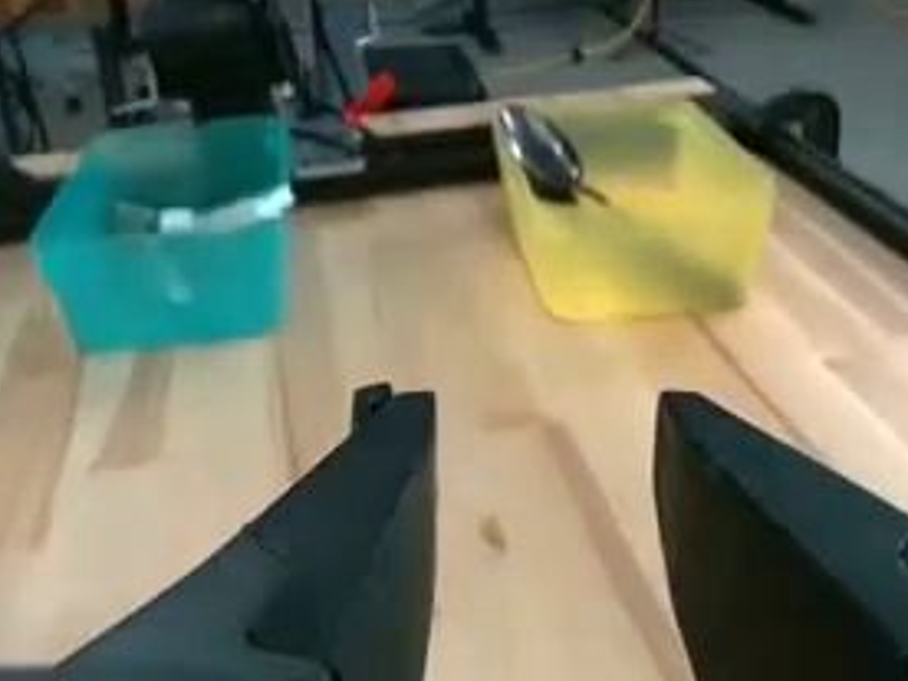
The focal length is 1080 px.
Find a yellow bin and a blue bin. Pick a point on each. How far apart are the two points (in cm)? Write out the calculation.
Yellow bin: at (646, 254), depth: about 54.3 cm
Blue bin: at (149, 287), depth: about 53.6 cm
Difference across the image: about 25.0 cm
Depth difference = 54.3 - 53.6 = 0.7 cm
Distance = sqrt(difference across the image^2 + depth difference^2) = sqrt(25.0^2 + 0.7^2) = 25.0 cm
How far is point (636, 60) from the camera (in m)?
3.97
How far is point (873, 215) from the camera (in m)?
0.64
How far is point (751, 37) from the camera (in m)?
4.34
